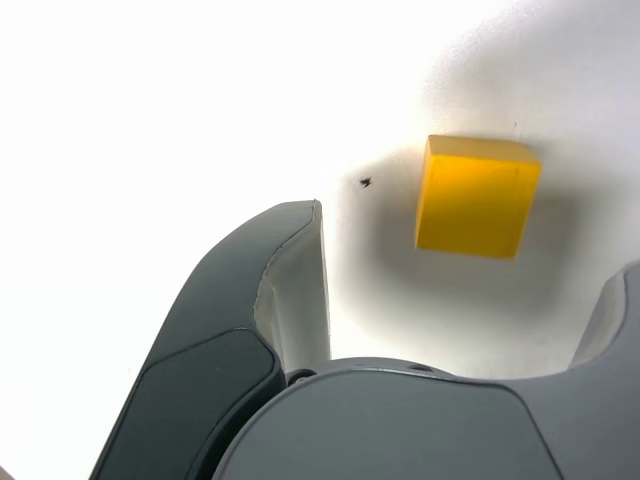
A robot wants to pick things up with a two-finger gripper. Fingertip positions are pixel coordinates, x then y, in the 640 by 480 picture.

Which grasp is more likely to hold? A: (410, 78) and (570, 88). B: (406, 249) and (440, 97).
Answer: B

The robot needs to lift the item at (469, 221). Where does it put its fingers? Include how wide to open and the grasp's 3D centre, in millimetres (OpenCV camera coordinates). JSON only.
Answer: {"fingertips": [[397, 177], [539, 192]], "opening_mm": 61, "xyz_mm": [67, -25, 175]}

